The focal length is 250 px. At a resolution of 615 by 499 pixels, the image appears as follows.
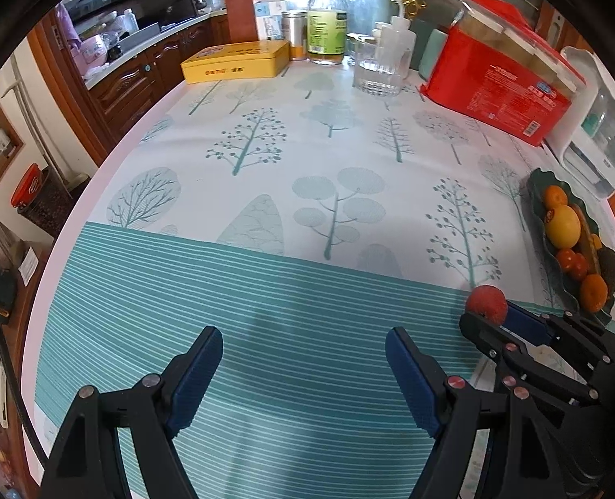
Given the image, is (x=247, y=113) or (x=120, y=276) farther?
(x=247, y=113)

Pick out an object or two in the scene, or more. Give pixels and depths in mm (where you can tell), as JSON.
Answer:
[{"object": "lychee", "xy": [486, 303], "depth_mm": 134}, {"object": "white appliance", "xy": [599, 151]}, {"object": "yellow tin", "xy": [235, 62], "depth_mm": 320}]

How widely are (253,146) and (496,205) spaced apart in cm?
27.6

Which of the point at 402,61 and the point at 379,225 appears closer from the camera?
the point at 379,225

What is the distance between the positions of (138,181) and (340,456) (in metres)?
0.321

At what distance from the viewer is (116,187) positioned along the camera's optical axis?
9.01 inches

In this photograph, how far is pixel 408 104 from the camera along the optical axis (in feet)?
1.014

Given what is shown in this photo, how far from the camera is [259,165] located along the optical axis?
0.764ft

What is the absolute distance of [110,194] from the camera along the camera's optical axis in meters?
0.224

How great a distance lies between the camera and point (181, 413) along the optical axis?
6.1cm

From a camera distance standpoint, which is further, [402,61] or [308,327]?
[402,61]

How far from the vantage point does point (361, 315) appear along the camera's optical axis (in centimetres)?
16.6

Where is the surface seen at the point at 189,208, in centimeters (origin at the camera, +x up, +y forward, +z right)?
(3.9, 20.9, -10.7)

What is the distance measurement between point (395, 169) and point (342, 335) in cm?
17.0

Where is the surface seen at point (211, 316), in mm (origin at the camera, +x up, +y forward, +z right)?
(-47, 163, -68)

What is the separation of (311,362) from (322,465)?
0.244 feet

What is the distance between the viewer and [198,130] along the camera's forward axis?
0.883 feet

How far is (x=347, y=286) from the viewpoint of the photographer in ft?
0.577
